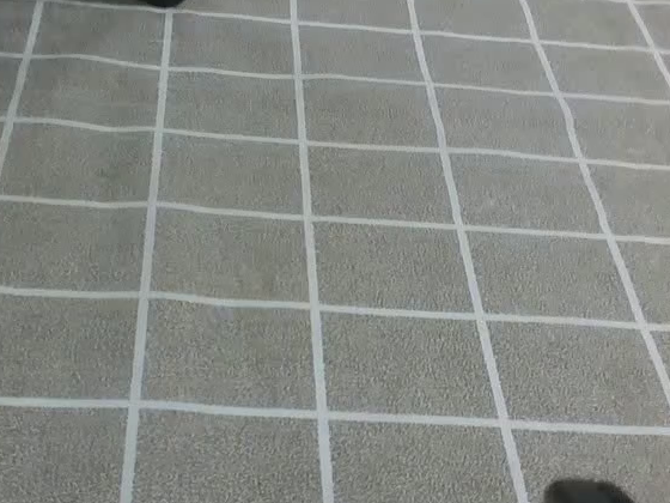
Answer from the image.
> Find how much deeper point (489, 26) is than point (345, 177) in this image. (in mm)
By about 87 mm.
> Find how much deeper point (373, 67) is than point (213, 424) in this image. (in mm)
By about 140 mm.
> Find how much deeper point (43, 22) is than point (164, 399) in this image. (in mm)
By about 124 mm.
> Estimate the camera's range to point (37, 296). (in mm)
305 mm from the camera.
> From point (213, 424), how far is point (373, 67) in mm?
Approximately 187 mm.
> Kindly provide the distance between point (43, 22) and point (345, 177). (in mm)
Straight line: 134 mm.
> How far is it from point (37, 296) over to point (489, 26) in mm?
I'd say 234 mm.
